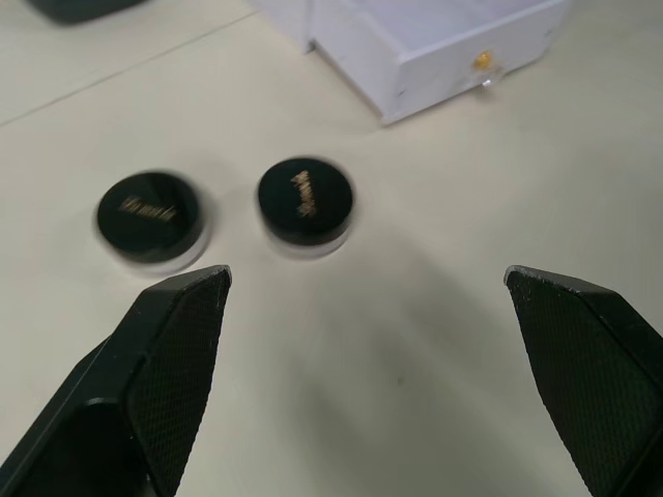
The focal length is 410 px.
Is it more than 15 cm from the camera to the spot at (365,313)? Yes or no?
yes
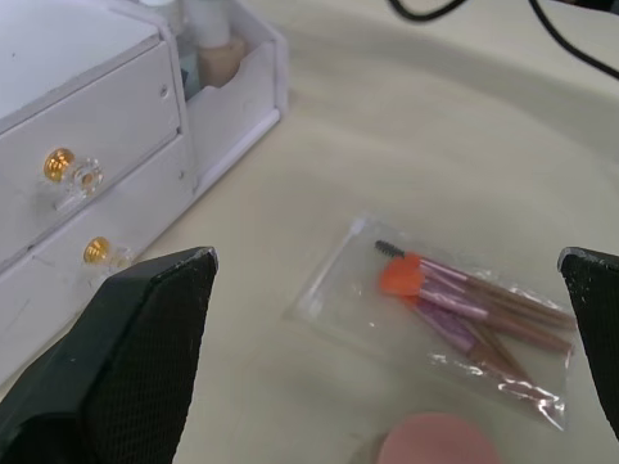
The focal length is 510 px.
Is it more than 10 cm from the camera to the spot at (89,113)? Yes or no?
yes
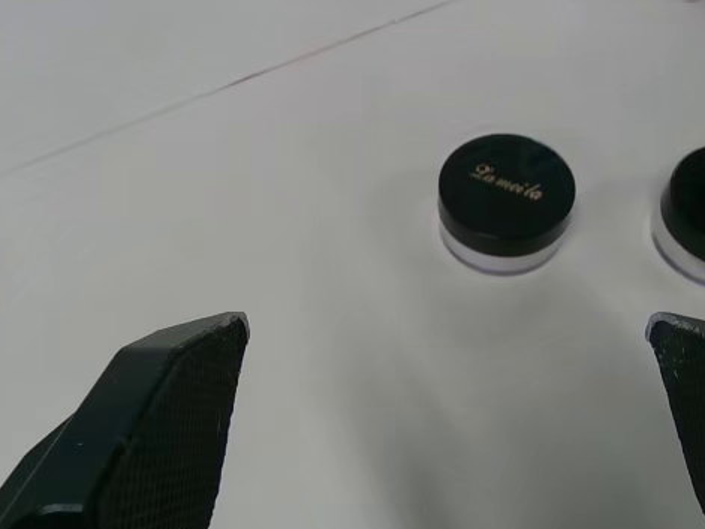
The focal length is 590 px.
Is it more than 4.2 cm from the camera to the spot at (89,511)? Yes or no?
yes
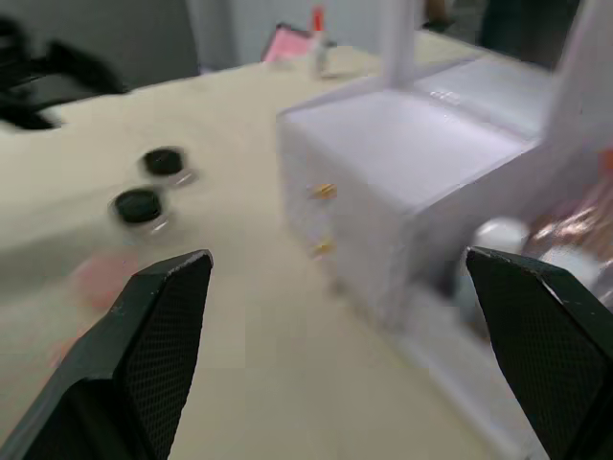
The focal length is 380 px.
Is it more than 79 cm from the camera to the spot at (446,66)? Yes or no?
no
